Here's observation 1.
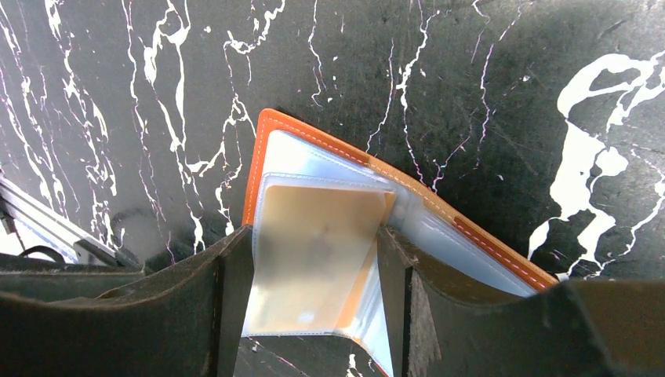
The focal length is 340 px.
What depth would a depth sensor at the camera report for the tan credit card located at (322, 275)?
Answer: 151 millimetres
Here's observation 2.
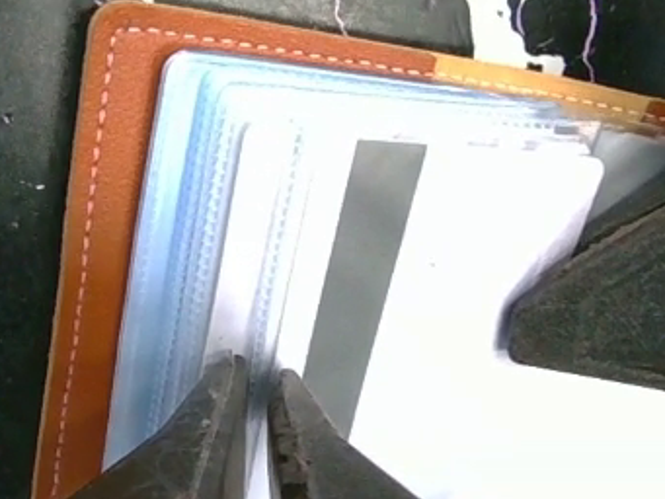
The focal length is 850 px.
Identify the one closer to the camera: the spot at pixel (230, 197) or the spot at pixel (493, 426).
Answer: the spot at pixel (230, 197)
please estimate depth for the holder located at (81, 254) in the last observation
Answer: 139 millimetres
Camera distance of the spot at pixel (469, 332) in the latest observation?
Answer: 161 millimetres
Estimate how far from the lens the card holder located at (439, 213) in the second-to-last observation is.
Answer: 133 millimetres
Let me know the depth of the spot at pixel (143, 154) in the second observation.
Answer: 136 millimetres
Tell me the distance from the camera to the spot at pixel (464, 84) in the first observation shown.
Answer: 116 millimetres
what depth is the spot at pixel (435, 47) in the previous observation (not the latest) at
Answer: 117 millimetres
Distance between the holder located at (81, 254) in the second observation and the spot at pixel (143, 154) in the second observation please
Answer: 20 millimetres
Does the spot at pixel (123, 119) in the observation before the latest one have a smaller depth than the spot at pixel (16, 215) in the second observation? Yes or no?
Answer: no
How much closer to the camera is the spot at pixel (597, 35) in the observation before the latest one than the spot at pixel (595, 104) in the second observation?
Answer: 64 millimetres
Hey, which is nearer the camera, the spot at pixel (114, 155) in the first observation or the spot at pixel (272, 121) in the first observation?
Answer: the spot at pixel (272, 121) in the first observation
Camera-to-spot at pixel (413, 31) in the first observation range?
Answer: 119 millimetres
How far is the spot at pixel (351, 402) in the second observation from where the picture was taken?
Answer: 158 millimetres
